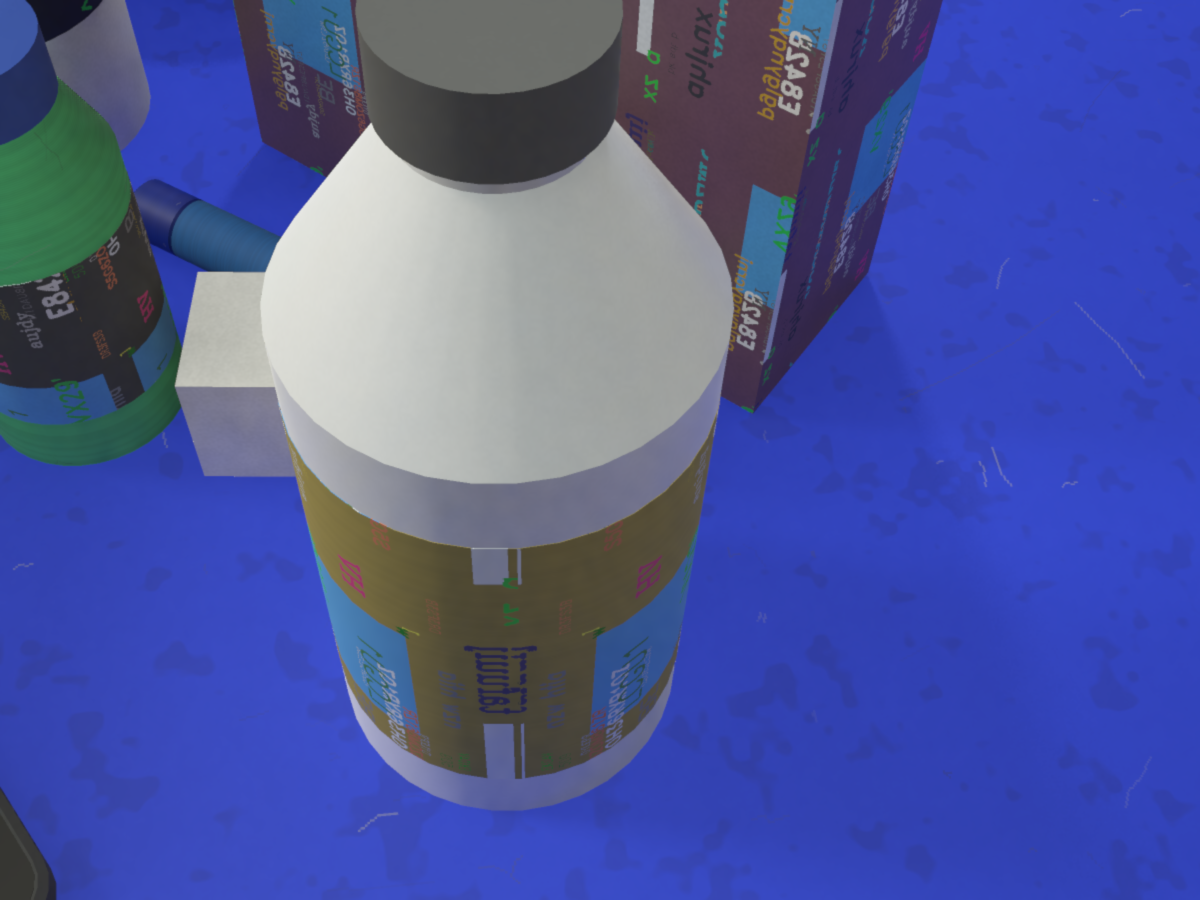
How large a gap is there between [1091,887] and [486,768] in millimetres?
114

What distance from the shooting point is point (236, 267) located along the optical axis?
1.075 ft

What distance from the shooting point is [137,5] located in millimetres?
400

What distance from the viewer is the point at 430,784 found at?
0.262m

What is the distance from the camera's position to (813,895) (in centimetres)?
25.7

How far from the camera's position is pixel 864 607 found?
29.3cm

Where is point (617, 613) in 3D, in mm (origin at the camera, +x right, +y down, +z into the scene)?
(3, 25, 215)

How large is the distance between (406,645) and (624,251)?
0.255 ft

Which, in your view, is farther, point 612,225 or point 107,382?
point 107,382

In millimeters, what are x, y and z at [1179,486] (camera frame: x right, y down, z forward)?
(129, 8, 314)

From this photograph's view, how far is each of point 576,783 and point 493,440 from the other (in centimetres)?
10.7

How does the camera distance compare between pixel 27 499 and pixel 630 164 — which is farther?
pixel 27 499

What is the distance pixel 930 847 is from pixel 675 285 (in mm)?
135

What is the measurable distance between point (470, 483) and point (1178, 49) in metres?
0.316

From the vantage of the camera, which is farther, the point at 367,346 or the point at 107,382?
the point at 107,382

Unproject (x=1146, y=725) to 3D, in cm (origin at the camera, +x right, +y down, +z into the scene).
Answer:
(10.8, 5.5, 27.9)

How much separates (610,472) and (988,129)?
243 millimetres

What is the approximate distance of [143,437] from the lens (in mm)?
309

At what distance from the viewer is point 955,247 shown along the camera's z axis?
1.166ft

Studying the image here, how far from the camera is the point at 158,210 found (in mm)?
333

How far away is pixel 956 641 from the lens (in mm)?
289
